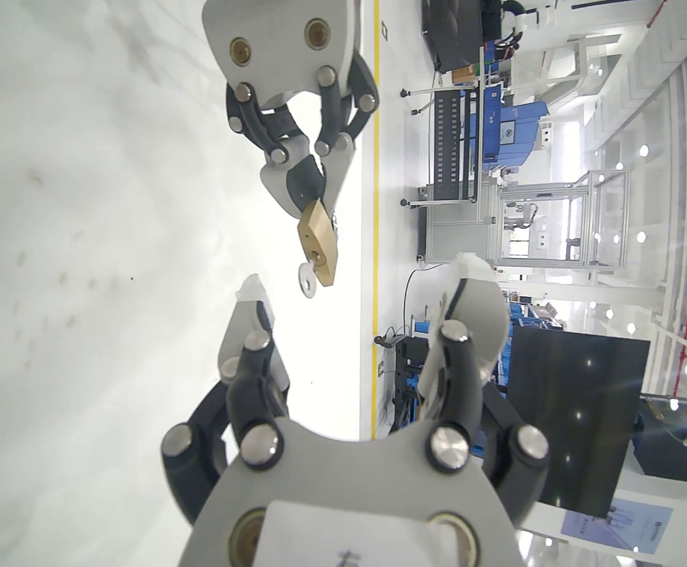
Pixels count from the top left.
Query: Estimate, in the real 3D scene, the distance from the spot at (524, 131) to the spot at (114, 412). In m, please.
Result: Roughly 7.18m.
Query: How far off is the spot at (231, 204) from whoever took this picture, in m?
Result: The depth is 0.25m.
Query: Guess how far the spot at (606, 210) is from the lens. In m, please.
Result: That's 2.52m.
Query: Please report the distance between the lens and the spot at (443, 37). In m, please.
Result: 3.25m, roughly.
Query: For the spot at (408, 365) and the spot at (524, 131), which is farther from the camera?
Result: The spot at (524, 131) sits farther back.
